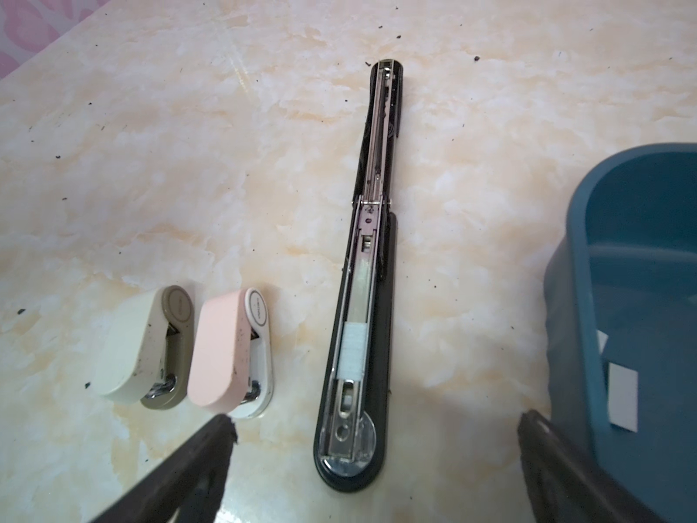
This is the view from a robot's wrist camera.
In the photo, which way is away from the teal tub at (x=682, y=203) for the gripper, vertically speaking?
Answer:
down
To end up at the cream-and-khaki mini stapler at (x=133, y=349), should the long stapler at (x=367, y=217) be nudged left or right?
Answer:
left
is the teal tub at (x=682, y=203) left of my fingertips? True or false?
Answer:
false
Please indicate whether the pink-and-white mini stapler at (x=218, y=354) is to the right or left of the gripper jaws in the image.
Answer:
left
